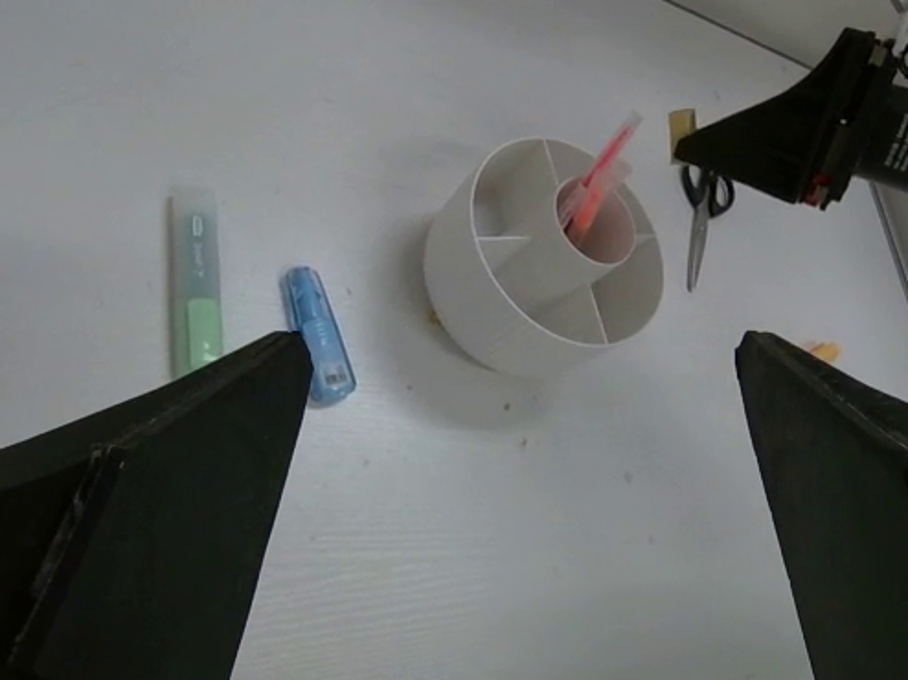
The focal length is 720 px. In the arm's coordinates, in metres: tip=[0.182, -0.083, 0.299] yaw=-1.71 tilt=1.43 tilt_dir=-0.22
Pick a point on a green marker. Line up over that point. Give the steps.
Green marker: at (192, 203)
Going straight down, the gripper lands at: (237, 541)
Offset right in the picture ≈ -0.065 m
Offset up in the picture ≈ 0.183 m
Picture right, in the arm's axes = (cos(yaw), sin(yaw)) = (cos(-1.71), sin(-1.71)) = (-0.139, -0.990)
Picture up, in the arm's axes = (-sin(yaw), cos(yaw)) = (0.990, -0.139)
Move = offset right × picture right + offset up × picture up = -0.065 × (-0.139, -0.990) + 0.183 × (0.990, -0.139) = (0.190, 0.039) m
Goal = tip + move = (0.182, -0.083) + (0.190, 0.039) = (0.372, -0.044) m
Length of the move = √(0.190² + 0.039²) = 0.194 m
Lined up before moving (within 0.02 m)? 0.194 ≥ 0.02, so no
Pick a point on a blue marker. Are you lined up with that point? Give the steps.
Blue marker: at (311, 317)
Going straight down, the gripper lands at: (237, 541)
Offset right in the picture ≈ 0.014 m
Offset up in the picture ≈ 0.126 m
Picture right, in the arm's axes = (cos(yaw), sin(yaw)) = (cos(-1.71), sin(-1.71)) = (-0.139, -0.990)
Picture up, in the arm's axes = (-sin(yaw), cos(yaw)) = (0.990, -0.139)
Move = offset right × picture right + offset up × picture up = 0.014 × (-0.139, -0.990) + 0.126 × (0.990, -0.139) = (0.123, -0.031) m
Goal = tip + move = (0.182, -0.083) + (0.123, -0.031) = (0.305, -0.114) m
Length of the move = √(0.123² + (-0.031)²) = 0.127 m
Lined up (within 0.02 m)? 0.127 ≥ 0.02, so no
